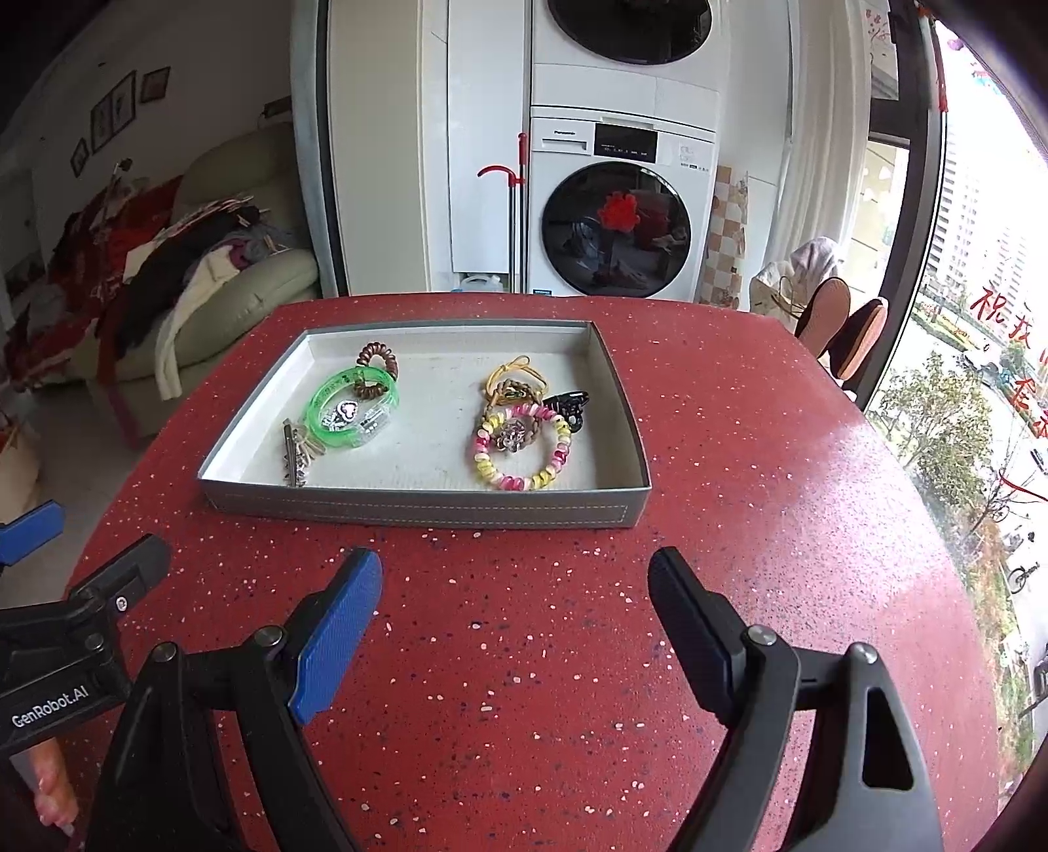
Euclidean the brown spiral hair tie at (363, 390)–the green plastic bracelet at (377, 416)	2.0 inches
